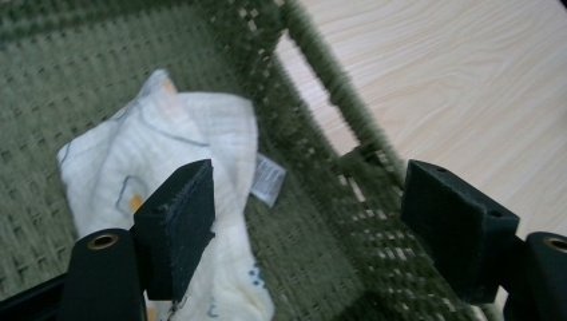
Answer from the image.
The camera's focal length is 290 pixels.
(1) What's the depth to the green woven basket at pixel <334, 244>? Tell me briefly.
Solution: 23.7 cm from the camera.
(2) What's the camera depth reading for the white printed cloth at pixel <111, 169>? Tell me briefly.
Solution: Roughly 16.4 cm.
